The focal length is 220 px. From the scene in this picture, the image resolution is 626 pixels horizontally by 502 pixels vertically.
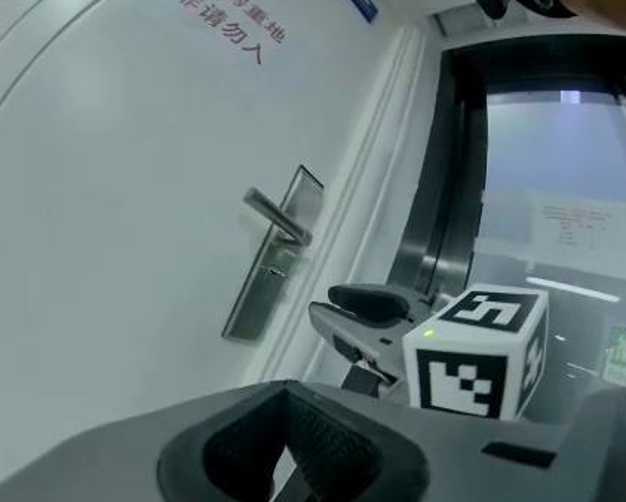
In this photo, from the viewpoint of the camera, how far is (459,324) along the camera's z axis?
11.9 centimetres

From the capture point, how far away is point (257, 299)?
36.2 cm

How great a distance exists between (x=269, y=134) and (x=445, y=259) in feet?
2.030

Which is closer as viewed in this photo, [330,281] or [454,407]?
[454,407]

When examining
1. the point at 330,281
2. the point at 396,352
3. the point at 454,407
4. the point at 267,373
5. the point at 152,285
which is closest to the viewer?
the point at 454,407

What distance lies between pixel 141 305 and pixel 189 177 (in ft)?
0.620

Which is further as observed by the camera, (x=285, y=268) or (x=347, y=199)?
(x=347, y=199)

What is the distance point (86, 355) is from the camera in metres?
0.184

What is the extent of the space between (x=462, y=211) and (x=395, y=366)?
749mm

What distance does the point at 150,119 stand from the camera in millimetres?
231

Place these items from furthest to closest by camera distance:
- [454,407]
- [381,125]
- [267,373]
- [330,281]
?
[381,125], [330,281], [267,373], [454,407]

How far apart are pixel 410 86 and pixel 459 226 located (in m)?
0.468

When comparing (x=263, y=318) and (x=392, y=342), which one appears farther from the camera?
(x=263, y=318)

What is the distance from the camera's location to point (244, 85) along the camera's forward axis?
1.048ft

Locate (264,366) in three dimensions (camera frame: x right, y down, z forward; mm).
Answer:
(-82, 205, 360)

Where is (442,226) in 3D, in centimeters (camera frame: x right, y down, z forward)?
(41.9, -8.4, 69.4)

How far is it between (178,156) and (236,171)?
90 millimetres

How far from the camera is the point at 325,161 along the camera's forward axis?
0.460m

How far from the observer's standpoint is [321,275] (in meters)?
0.428

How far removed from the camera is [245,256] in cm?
35.0

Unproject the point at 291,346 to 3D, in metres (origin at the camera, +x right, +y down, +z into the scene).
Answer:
(-0.037, 0.177, 0.388)

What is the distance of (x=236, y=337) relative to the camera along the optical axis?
0.341 meters

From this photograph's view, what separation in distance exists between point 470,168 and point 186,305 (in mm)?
993
